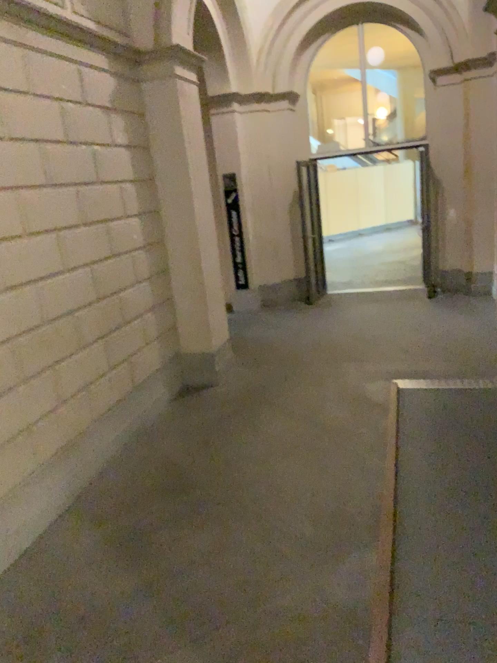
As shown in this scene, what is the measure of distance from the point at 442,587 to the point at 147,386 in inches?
130

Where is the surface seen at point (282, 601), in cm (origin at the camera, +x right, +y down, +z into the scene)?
(16, 130, 260)

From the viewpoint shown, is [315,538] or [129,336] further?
[129,336]

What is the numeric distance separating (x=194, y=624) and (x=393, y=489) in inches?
47.5

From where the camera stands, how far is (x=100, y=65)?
437 cm

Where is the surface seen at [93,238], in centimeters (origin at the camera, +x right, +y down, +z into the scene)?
(-115, -64, 415)

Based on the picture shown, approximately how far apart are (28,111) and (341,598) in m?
3.25

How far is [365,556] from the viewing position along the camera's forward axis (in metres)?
2.80

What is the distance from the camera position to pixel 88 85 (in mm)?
4156

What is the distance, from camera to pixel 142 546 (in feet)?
10.2

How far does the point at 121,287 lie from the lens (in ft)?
15.1

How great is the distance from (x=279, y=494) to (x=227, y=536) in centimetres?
48

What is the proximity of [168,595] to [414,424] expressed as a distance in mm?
2062

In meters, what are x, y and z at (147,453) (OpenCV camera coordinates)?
(-0.75, 0.97, 4.18)

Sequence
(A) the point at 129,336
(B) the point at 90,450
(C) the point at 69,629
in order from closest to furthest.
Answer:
(C) the point at 69,629 → (B) the point at 90,450 → (A) the point at 129,336

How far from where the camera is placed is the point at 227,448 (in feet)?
13.6

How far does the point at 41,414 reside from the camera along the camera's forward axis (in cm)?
347

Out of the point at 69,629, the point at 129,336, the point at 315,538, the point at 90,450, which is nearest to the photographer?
the point at 69,629

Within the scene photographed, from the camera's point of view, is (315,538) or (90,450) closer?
(315,538)

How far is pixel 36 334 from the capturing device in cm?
344

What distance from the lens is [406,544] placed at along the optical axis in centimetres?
249

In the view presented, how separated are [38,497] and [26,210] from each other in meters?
1.76

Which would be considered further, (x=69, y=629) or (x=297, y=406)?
(x=297, y=406)
